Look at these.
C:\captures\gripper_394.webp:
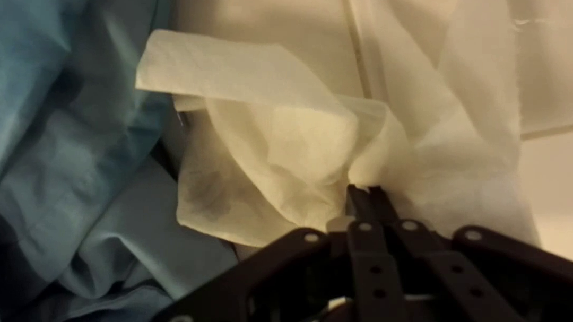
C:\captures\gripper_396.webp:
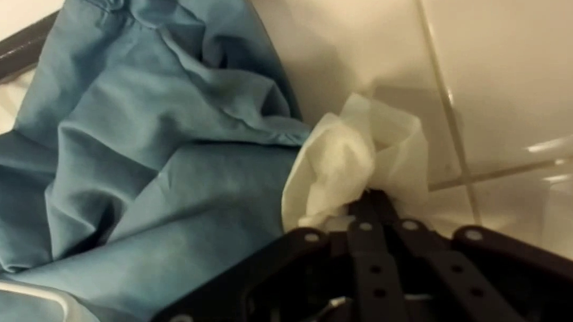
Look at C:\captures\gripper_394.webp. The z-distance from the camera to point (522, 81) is 141mm.
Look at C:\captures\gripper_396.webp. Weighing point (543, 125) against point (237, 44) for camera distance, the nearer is point (543, 125).
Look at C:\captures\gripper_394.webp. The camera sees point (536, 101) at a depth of 142mm.
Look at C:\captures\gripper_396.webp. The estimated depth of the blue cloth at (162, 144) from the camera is 149mm.
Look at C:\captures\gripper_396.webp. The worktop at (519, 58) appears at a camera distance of 143mm.
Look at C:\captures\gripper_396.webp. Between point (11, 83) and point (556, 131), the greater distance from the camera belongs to point (11, 83).
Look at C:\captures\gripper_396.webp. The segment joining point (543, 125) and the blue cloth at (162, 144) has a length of 143mm.
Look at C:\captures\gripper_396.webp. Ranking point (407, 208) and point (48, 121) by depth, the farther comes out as point (48, 121).
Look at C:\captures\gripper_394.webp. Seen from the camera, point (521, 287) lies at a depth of 105mm.
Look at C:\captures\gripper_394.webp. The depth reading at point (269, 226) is 175mm.
